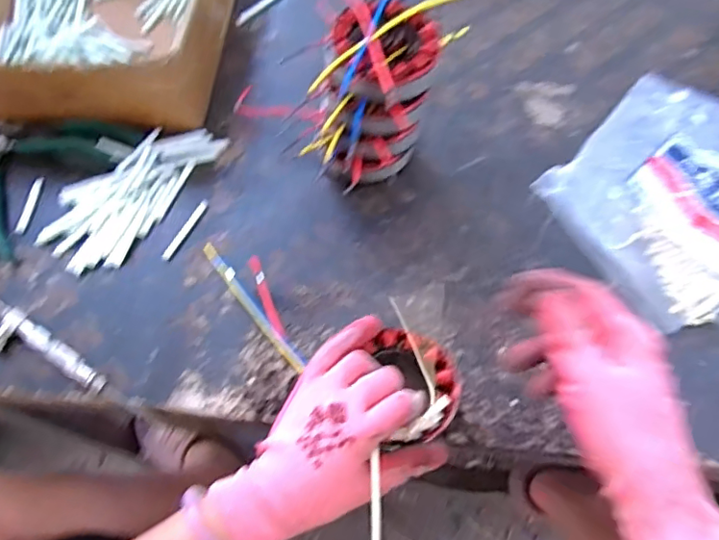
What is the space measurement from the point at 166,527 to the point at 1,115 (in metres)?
0.419

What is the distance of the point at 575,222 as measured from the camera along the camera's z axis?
0.424 metres

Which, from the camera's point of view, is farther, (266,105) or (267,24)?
(267,24)

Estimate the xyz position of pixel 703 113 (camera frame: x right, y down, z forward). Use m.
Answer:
(0.332, -0.151, 0.531)

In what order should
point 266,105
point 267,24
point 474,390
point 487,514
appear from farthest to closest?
point 487,514
point 267,24
point 266,105
point 474,390

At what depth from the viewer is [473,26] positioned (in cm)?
61.4

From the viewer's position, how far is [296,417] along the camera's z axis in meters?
0.367

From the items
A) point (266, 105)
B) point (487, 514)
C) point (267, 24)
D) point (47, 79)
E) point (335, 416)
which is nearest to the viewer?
point (335, 416)

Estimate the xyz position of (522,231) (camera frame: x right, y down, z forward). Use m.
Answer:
(0.144, -0.034, 0.488)

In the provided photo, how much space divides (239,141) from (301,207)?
99 mm

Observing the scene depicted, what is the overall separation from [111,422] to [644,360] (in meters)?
0.674

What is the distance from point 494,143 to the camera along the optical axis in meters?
0.535

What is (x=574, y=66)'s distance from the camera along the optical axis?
577mm

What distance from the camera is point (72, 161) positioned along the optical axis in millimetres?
519

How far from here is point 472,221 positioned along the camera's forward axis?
495 millimetres

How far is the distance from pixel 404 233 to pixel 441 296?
0.068 metres

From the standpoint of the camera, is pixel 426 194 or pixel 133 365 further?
pixel 426 194

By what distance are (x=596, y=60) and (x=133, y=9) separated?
0.505 metres

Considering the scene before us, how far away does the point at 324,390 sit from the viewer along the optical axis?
36.9cm

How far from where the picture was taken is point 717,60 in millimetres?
570

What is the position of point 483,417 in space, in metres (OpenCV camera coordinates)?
(0.094, 0.111, 0.414)

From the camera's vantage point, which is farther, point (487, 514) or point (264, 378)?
point (487, 514)

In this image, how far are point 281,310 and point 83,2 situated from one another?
43.9cm
